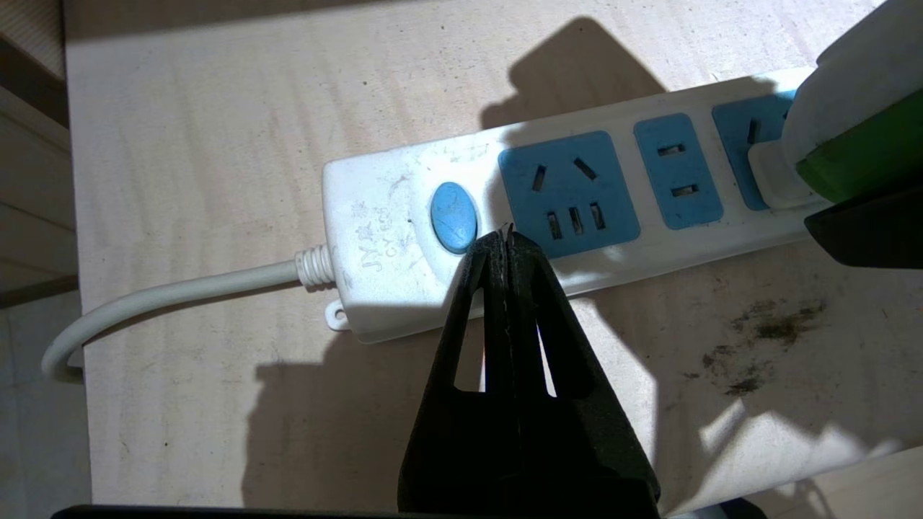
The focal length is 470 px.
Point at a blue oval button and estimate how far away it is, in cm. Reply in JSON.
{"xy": [453, 217], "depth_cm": 14.2}
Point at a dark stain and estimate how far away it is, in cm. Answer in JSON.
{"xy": [765, 331], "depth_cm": 17.0}
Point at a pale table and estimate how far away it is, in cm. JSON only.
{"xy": [217, 145], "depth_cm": 17.4}
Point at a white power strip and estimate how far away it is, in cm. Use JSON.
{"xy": [390, 238], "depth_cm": 14.3}
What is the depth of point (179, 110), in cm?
17.5
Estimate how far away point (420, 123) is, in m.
0.182
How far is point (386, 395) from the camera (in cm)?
16.1
